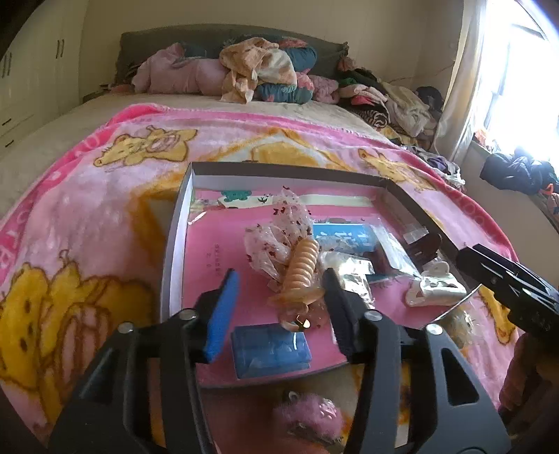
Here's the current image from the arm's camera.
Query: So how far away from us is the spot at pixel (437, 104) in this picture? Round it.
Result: The spot at pixel (437, 104) is at a depth of 138 centimeters.
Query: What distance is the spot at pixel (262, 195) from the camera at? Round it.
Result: Relative to the camera, the spot at pixel (262, 195) sits at a depth of 27 centimeters.
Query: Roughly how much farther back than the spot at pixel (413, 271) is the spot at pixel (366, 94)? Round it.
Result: With the spot at pixel (413, 271) set to zero depth, the spot at pixel (366, 94) sits at 112 centimeters.
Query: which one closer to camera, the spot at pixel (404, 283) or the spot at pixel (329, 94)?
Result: Comparing the spot at pixel (404, 283) with the spot at pixel (329, 94), the nearer to the camera is the spot at pixel (404, 283).
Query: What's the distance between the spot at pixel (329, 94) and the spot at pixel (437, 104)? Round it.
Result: The actual distance between the spot at pixel (329, 94) and the spot at pixel (437, 104) is close to 112 centimeters.
